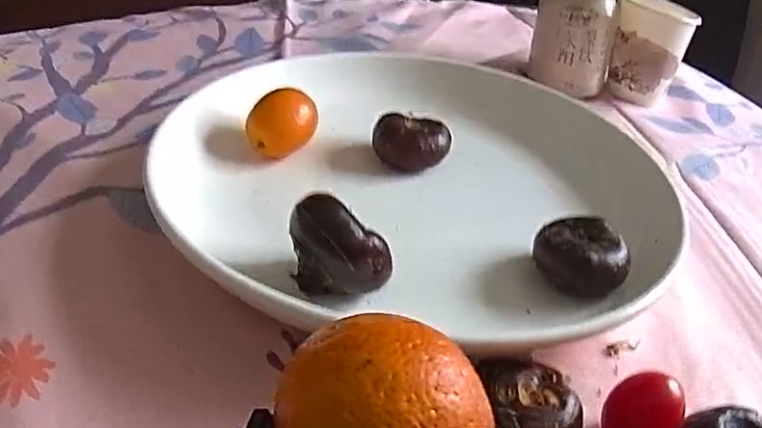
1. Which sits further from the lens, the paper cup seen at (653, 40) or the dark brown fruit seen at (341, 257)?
the paper cup
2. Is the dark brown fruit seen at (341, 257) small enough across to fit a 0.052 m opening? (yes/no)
yes
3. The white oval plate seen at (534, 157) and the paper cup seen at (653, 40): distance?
0.182 m
